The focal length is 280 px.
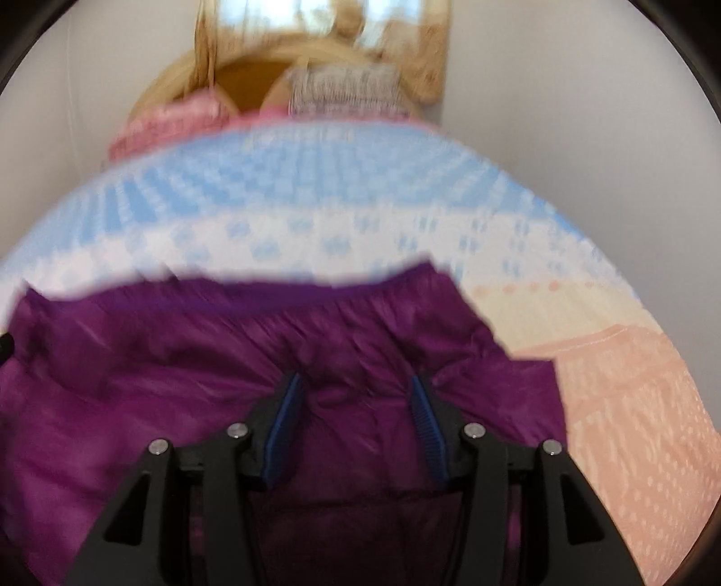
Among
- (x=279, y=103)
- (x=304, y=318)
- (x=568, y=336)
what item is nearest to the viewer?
(x=304, y=318)

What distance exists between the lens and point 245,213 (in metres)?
0.32

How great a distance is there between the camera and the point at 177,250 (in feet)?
0.85

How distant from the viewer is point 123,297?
0.18 m

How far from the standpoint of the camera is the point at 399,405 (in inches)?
5.30

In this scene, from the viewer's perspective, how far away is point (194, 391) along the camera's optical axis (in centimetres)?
13.3

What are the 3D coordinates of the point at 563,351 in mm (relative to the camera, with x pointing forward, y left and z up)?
(181, -176, -38)

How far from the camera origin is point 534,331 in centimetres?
19.8

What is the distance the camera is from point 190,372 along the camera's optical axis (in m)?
0.14

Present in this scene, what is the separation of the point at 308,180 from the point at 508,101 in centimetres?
167.8

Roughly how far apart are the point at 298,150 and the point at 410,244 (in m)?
0.43

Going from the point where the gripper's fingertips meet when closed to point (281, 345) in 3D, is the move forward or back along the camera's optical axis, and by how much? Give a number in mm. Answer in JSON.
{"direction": "forward", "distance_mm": 27}

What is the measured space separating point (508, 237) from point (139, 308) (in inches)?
15.68

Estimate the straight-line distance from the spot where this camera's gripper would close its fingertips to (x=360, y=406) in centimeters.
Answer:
1.6

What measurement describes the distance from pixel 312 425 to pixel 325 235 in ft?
0.68

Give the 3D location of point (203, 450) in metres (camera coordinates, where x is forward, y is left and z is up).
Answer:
(0.066, 0.045, -0.043)

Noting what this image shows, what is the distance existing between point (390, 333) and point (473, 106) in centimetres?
178.5

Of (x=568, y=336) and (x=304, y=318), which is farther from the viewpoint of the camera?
(x=568, y=336)

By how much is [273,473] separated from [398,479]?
64 millimetres

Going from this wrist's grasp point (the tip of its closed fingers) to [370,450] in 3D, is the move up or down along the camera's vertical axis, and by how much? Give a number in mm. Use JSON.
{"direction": "down", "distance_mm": 30}

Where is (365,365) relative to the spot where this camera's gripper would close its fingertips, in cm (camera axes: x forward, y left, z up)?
(1.9, -0.6, 0.5)

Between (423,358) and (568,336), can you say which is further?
(568,336)

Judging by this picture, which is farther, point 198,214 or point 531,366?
point 198,214

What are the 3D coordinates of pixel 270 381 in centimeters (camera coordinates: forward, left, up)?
(14.0, 4.4, -4.0)

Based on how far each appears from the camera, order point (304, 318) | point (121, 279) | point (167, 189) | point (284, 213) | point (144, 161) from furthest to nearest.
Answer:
point (144, 161), point (167, 189), point (284, 213), point (121, 279), point (304, 318)

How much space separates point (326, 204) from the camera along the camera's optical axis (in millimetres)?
340

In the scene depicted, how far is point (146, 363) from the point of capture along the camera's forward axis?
0.14m
